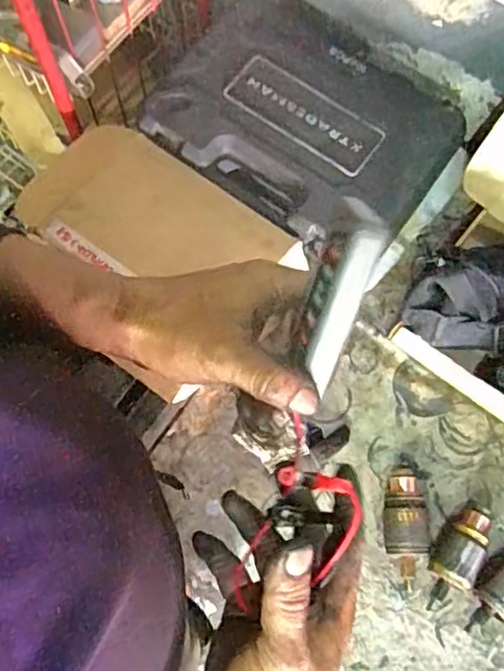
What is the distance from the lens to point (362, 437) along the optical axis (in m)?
0.798

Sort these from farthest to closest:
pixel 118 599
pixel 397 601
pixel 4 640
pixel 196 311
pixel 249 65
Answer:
pixel 249 65, pixel 397 601, pixel 196 311, pixel 118 599, pixel 4 640

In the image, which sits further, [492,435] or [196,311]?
[492,435]

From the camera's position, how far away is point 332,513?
374 millimetres

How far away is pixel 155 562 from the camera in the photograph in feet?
1.013

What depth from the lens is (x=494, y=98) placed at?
852mm

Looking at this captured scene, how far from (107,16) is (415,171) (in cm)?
45.9

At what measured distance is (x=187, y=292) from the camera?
1.131ft

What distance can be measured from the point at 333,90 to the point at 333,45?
0.260ft

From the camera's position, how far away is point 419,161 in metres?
0.820

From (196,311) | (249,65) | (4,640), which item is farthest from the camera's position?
(249,65)

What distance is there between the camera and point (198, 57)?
83.1 cm

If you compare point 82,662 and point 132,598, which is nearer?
point 82,662

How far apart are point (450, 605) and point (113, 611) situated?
0.605 metres

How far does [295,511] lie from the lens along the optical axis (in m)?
0.386

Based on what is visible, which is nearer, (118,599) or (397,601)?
(118,599)

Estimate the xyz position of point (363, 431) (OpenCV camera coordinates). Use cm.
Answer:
(14.4, 12.5, 79.9)

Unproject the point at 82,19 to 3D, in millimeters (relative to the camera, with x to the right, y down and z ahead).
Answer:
(-225, -417, 828)

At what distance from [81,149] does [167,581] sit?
2.132 ft

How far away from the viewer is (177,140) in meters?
0.806

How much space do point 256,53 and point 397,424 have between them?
53.3 centimetres

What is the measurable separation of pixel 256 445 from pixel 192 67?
50.4 centimetres

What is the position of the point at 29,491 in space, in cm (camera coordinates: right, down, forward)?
(-9.4, 6.6, 25.7)
